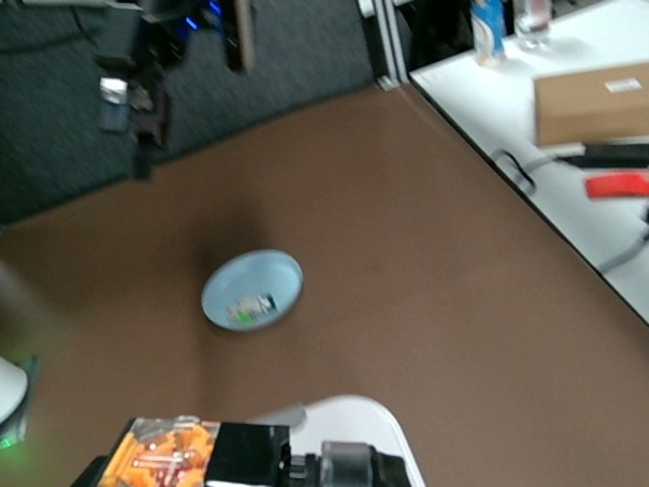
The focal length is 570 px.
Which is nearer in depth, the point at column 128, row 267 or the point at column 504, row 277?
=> the point at column 504, row 277
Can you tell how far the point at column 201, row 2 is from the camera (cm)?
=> roughly 50.0 centimeters
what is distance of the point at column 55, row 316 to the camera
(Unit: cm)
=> roughly 112.1 centimeters
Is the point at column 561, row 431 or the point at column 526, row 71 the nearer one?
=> the point at column 561, row 431
